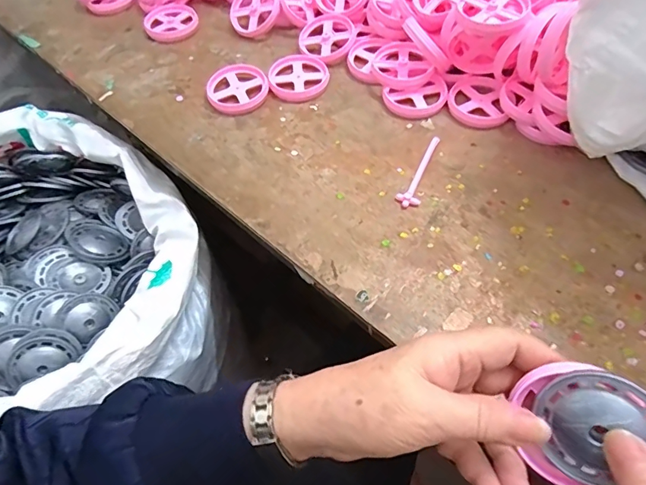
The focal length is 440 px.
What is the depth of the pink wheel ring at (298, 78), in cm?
47.5
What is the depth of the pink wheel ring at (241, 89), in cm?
46.8
